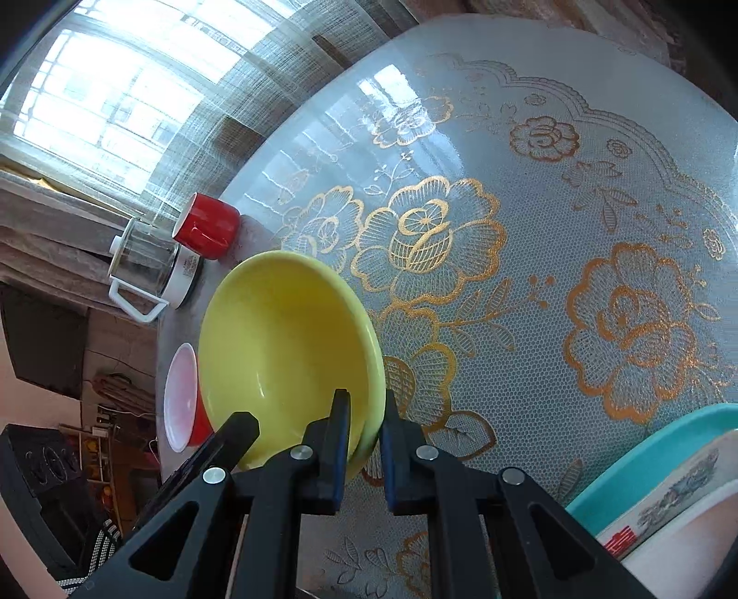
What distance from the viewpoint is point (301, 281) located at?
0.427ft

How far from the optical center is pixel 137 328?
1073 millimetres

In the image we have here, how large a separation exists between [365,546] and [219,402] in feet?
0.427

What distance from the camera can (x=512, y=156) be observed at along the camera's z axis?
6.16 inches

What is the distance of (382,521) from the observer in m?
0.142

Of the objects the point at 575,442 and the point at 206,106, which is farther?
the point at 206,106

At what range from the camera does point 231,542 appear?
0.173 ft

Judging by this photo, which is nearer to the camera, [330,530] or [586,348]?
[586,348]

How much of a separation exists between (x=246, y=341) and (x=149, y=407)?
191.7 centimetres

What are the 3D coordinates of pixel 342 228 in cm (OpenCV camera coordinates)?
(-1.7, -8.1, 23.7)

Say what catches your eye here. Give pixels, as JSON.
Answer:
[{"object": "teal tray", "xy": [646, 454]}]

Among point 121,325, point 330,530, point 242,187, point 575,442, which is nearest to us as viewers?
point 575,442

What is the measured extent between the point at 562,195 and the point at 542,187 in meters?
0.015

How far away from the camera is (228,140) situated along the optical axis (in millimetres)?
654

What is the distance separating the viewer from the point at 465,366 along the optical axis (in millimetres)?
145

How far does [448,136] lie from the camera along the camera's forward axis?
0.196m

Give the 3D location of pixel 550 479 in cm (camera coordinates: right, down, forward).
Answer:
(9.2, 7.7, 9.9)

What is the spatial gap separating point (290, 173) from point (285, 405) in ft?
1.053
